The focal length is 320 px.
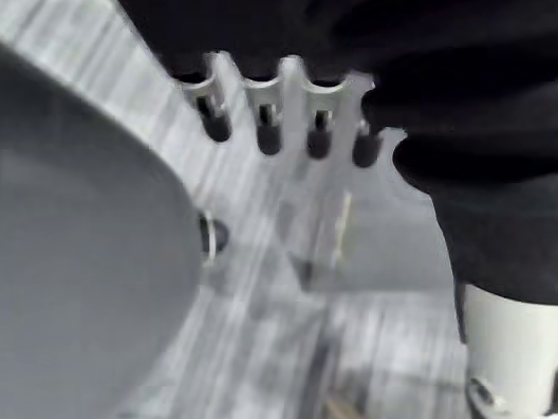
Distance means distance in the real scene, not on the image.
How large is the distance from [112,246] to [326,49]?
0.127m

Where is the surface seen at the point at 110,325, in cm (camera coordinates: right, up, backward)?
(-8.2, -5.6, -16.0)

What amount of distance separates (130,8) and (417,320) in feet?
1.988

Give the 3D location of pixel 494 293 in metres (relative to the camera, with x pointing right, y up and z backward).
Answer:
(0.097, -0.038, -0.140)

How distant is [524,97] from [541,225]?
0.063 m

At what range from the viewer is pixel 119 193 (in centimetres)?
14.6

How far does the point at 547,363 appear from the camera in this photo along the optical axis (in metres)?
0.148

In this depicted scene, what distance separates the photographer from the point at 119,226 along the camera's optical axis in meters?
0.149

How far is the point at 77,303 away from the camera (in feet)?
0.467

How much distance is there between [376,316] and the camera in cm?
54.6

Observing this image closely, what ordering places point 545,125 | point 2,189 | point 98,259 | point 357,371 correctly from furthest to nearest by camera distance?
point 357,371 > point 98,259 > point 2,189 > point 545,125

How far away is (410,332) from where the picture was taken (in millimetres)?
549

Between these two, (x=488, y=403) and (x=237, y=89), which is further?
(x=237, y=89)

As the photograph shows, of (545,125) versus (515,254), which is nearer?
(545,125)

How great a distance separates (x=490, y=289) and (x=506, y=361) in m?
0.053

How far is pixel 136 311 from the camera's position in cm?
17.0

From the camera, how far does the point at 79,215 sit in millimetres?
133

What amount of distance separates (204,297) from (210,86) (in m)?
0.436

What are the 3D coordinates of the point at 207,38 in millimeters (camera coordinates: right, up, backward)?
(-18, 43, -81)

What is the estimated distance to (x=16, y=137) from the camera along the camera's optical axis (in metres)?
0.111

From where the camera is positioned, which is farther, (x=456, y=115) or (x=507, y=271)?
(x=507, y=271)

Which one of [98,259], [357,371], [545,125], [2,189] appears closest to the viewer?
[545,125]

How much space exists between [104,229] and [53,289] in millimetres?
29
